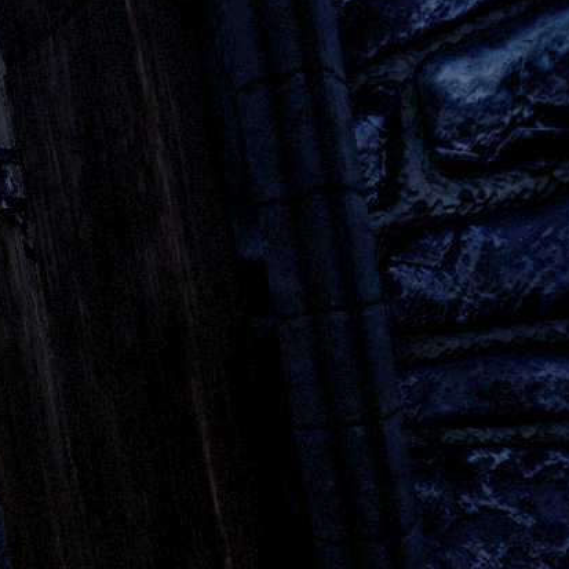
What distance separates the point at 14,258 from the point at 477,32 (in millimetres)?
985

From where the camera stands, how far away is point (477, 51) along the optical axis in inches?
33.5

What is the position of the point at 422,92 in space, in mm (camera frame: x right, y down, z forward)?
(275, -377, 905)

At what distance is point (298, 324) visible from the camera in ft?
2.26

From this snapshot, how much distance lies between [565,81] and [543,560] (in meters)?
0.88

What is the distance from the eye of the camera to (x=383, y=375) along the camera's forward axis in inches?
27.1

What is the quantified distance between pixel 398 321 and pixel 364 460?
0.36m

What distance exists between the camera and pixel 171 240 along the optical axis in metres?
0.65

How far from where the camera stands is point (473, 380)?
87 cm

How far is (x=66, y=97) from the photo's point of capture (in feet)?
2.48

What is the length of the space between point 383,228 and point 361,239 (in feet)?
0.89

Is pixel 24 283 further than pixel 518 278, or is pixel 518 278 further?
pixel 24 283

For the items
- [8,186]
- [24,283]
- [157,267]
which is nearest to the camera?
[157,267]

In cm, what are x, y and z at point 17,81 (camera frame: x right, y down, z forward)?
(-48, -36, 83)

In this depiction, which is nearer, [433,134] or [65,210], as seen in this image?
[65,210]

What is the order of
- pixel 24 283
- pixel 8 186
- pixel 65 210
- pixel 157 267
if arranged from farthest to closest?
pixel 24 283 → pixel 8 186 → pixel 65 210 → pixel 157 267

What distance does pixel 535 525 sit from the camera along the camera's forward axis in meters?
0.81

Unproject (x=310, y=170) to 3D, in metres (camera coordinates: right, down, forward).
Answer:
(0.04, -0.17, 0.69)

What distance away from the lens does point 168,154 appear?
0.67m

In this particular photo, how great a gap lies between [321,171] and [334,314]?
0.22m

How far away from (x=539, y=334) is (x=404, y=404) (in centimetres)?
30

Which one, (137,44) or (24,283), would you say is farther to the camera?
(24,283)

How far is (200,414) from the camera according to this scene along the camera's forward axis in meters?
0.64
